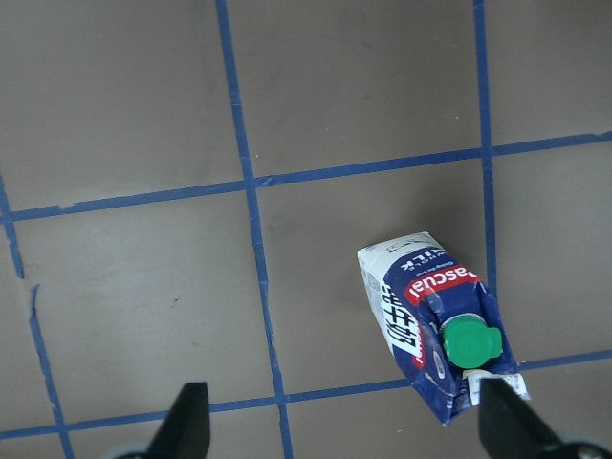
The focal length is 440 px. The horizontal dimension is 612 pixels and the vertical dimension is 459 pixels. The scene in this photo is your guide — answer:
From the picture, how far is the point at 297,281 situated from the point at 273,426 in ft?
0.565

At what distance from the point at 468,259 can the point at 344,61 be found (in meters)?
0.235

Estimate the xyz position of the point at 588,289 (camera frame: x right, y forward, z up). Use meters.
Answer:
(0.299, 0.473, -0.064)

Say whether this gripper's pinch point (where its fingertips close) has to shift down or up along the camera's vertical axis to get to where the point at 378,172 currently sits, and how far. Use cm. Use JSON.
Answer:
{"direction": "up", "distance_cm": 11.4}

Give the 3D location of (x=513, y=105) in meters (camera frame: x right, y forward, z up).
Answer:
(0.200, 0.433, 0.121)

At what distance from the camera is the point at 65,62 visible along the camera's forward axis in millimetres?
416

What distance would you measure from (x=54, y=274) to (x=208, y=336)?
0.171 metres

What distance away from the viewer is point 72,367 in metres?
0.478

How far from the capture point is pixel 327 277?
46.4 centimetres

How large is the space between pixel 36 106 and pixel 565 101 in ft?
1.676

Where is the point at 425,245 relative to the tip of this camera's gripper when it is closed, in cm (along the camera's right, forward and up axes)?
(8.2, 19.8, 4.5)

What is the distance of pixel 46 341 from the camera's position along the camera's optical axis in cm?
47.2

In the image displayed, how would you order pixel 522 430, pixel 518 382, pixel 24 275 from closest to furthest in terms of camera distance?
pixel 522 430 → pixel 518 382 → pixel 24 275

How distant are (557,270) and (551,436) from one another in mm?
410

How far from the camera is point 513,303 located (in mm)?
474

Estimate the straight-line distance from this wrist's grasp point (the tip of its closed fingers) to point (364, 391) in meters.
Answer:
0.357

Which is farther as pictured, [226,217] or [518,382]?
[226,217]

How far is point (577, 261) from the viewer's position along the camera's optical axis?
46.6 cm

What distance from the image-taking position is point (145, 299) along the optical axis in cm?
46.5

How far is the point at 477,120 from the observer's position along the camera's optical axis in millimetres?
435

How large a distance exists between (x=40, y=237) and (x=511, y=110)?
0.485m

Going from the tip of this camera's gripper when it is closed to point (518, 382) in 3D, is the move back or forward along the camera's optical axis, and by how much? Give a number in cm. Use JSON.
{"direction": "forward", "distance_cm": 11.0}

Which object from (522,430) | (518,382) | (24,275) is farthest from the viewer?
(24,275)

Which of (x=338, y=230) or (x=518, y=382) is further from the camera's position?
(x=338, y=230)

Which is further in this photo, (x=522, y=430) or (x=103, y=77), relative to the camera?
(x=103, y=77)

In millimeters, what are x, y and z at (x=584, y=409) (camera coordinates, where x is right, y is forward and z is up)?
(315, 503, -205)

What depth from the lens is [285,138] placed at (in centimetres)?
43.4
